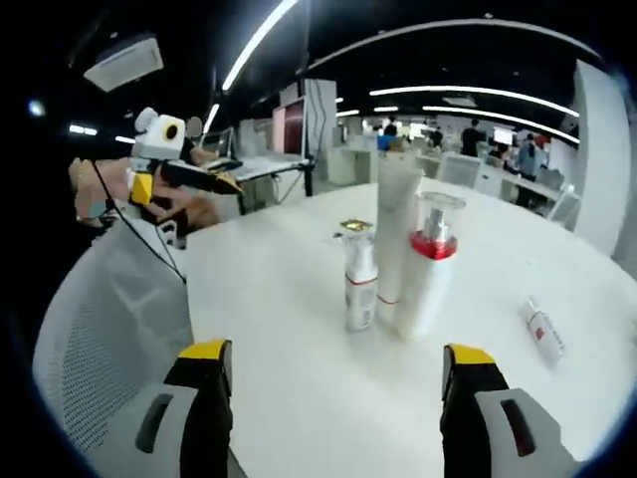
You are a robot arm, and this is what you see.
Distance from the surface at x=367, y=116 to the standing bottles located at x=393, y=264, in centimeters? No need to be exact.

585 cm.

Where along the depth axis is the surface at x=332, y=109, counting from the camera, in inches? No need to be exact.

167 in.

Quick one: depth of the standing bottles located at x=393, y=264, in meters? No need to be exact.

0.21 m.

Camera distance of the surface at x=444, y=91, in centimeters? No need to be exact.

375 cm.

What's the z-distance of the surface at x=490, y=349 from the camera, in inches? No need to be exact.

7 in.

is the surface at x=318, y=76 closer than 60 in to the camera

No.

